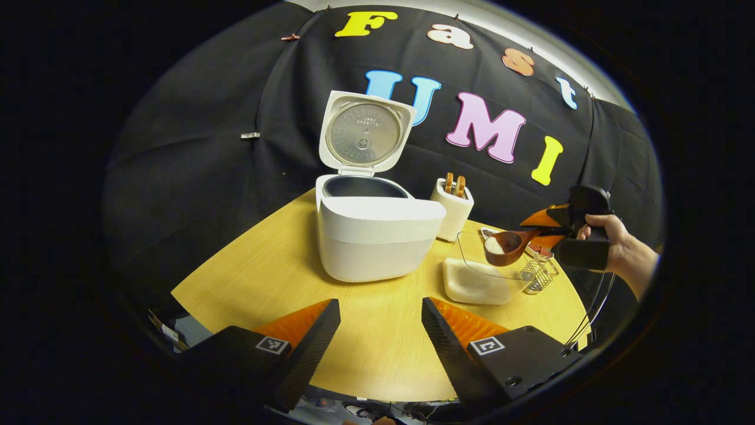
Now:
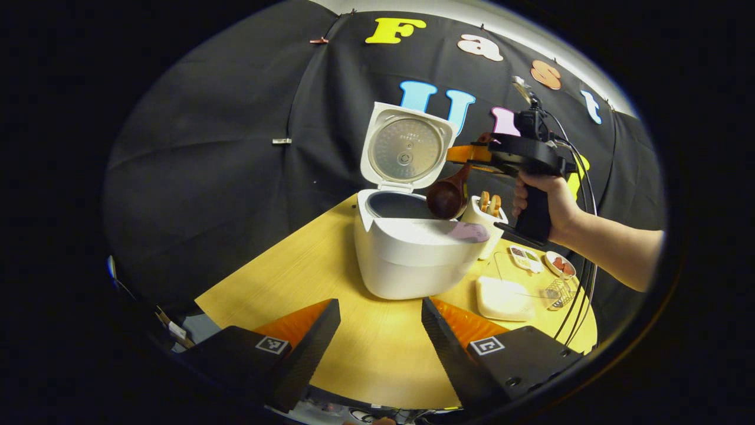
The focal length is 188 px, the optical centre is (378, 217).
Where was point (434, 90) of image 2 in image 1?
[399, 77]
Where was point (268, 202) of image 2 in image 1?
[238, 197]
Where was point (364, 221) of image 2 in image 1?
[317, 202]
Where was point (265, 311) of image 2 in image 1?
[228, 300]
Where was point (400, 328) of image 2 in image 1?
[362, 313]
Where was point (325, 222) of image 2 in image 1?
[290, 210]
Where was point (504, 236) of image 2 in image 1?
[471, 217]
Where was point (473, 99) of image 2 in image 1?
[439, 85]
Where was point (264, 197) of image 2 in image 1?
[235, 192]
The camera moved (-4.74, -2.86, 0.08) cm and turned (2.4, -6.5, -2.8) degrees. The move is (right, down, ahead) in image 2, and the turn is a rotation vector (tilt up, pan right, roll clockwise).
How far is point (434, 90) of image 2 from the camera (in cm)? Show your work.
Match in image 1: (399, 77)
Lens distortion: too large to triangulate
Depth by eye ≈ 61.4 cm
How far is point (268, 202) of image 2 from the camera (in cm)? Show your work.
Match in image 1: (238, 197)
Lens distortion: too large to triangulate
Depth by eye ≈ 80.3 cm
